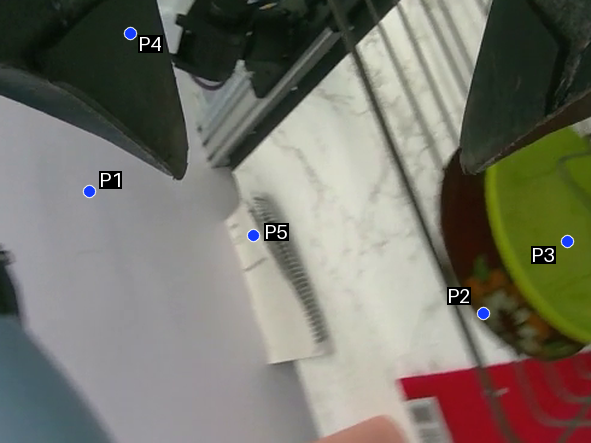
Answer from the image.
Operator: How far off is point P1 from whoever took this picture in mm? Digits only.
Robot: 735
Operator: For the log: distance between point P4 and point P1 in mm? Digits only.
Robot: 687
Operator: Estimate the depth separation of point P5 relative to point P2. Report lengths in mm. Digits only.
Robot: 433
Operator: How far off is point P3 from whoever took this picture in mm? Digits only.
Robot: 279
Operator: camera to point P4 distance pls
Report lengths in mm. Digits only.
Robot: 106
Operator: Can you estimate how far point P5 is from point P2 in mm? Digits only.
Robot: 469
